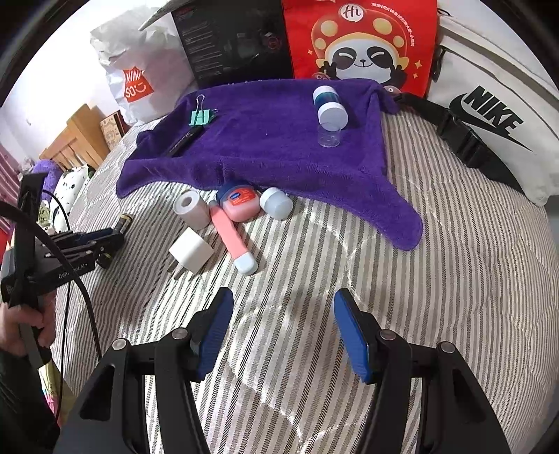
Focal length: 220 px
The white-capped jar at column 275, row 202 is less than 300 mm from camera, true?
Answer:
Yes
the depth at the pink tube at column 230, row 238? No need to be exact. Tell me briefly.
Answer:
Approximately 179 mm.
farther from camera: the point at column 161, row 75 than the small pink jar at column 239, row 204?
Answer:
Yes
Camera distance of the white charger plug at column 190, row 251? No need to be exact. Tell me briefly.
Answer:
I'd estimate 164 mm.
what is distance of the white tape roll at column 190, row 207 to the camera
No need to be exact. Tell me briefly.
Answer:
The camera is 178 mm from the white tape roll at column 190, row 207.
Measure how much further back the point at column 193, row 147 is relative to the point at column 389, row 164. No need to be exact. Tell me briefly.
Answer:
Around 62 mm deeper.
